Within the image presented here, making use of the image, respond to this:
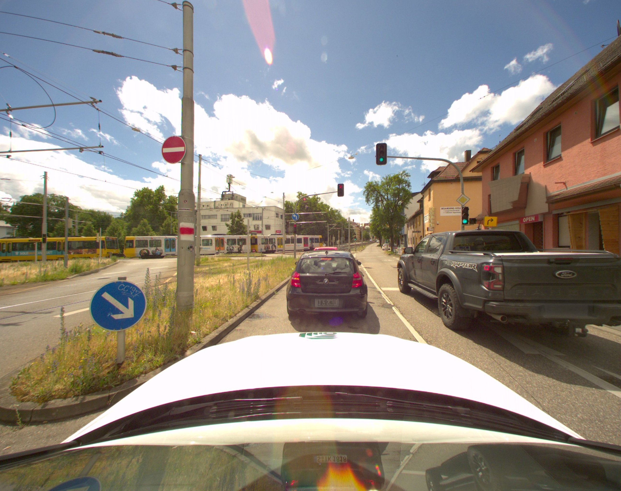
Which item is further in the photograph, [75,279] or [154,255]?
[154,255]

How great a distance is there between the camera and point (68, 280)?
1098 cm

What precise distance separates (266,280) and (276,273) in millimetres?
2802

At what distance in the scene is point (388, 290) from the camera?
7.81m

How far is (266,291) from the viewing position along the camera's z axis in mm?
7042

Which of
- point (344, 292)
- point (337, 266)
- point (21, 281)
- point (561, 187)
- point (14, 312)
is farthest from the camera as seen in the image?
point (21, 281)

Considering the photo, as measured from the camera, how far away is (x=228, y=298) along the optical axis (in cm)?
582

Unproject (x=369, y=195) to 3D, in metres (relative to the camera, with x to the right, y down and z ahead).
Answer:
(9.01, -7.89, 38.42)

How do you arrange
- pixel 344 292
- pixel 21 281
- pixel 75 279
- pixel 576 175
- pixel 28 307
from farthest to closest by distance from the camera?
pixel 75 279 > pixel 21 281 > pixel 576 175 > pixel 28 307 > pixel 344 292

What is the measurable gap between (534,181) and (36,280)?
22.7 metres

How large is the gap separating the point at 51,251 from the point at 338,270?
46769 millimetres

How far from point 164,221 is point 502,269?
7932 cm

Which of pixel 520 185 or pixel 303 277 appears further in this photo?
pixel 520 185

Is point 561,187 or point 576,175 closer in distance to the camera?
point 576,175

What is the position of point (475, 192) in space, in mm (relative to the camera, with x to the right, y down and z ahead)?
(17604, -5600, 25418)

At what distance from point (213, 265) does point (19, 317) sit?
1336 centimetres

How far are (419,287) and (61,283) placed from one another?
14413 millimetres

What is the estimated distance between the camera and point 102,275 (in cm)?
1275

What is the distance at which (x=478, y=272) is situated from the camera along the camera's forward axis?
3341 millimetres

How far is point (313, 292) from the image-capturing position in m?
4.60

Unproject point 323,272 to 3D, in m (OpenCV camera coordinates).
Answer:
(0.16, 0.56, 4.59)

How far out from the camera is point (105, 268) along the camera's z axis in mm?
16524

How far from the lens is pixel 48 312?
555 centimetres
